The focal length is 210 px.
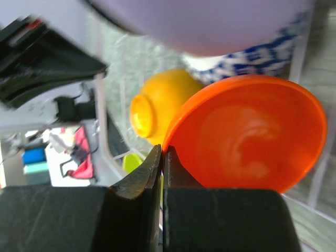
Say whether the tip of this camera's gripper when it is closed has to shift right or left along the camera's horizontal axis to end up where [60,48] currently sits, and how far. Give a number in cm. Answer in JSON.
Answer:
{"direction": "left", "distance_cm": 13.3}

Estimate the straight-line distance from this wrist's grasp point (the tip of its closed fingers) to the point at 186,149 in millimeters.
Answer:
18

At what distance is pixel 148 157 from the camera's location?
0.382 ft

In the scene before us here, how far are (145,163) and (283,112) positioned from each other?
0.10m

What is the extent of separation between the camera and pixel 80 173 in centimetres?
97.5

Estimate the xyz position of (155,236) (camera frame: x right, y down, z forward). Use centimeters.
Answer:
(-0.7, 4.6, 8.5)

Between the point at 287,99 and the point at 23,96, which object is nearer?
the point at 287,99

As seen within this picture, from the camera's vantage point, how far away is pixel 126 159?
387mm

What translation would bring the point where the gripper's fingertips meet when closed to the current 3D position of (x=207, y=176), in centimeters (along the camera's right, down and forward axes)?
(3.5, 2.4, 2.1)

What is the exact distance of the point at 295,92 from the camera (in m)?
0.12

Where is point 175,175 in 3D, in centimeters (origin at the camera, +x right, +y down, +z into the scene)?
(0.1, 2.2, 8.9)

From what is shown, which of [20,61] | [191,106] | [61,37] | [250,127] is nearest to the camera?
[191,106]

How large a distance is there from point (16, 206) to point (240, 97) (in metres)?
0.14

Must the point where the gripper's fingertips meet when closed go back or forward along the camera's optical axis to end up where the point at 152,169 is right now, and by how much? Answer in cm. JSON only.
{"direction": "back", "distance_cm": 5.4}

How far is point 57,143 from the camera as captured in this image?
1.13 m

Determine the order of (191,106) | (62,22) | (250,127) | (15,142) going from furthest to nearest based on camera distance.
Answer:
1. (15,142)
2. (62,22)
3. (250,127)
4. (191,106)

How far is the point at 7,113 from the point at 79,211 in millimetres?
623

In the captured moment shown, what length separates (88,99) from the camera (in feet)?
2.52

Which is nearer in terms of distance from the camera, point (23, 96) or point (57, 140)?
point (23, 96)

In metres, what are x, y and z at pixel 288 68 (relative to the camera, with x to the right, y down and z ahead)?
(0.102, -0.049, 0.178)

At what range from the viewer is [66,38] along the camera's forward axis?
25.7 centimetres

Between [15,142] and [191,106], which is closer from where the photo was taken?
[191,106]

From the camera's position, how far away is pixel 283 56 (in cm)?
15.2

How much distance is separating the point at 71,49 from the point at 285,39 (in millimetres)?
238

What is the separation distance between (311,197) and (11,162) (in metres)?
1.25

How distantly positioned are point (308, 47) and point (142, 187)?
172 millimetres

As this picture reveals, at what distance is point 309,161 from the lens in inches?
5.73
